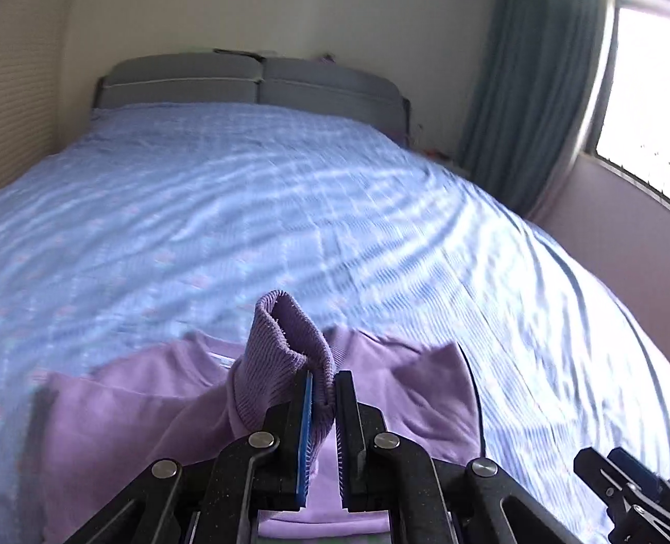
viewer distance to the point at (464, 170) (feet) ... 7.0
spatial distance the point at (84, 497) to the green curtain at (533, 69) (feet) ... 8.0
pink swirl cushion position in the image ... can't see any pink swirl cushion
